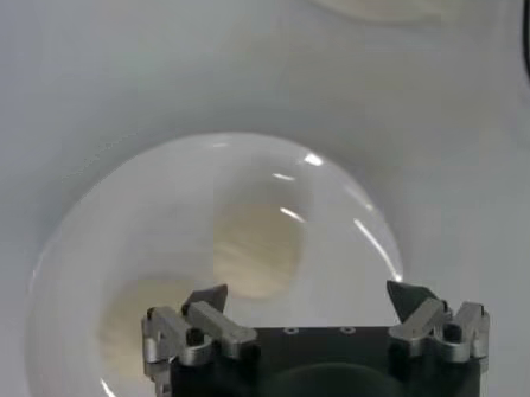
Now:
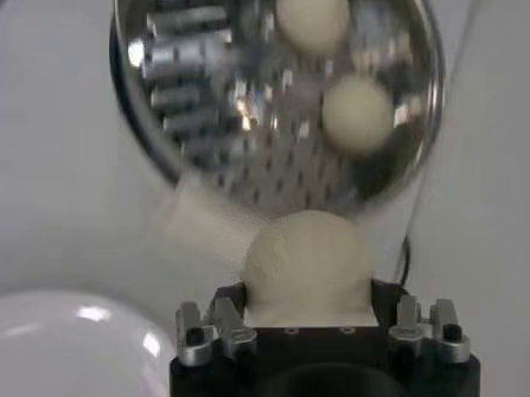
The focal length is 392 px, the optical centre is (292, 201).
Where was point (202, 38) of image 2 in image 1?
out of view
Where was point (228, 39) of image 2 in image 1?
out of view
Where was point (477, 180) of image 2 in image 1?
out of view
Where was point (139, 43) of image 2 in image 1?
out of view
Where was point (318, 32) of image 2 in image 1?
out of view
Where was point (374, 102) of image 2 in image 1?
out of view
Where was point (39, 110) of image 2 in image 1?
out of view
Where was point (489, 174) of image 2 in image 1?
out of view
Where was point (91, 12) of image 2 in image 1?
out of view
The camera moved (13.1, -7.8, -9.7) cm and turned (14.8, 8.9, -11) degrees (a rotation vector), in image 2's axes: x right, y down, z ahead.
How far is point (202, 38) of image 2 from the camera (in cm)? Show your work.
In image 1: out of view, so can't triangulate
Estimated depth: about 35.3 cm
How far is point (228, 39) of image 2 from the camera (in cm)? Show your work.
In image 1: out of view, so can't triangulate
Estimated depth: about 36.4 cm
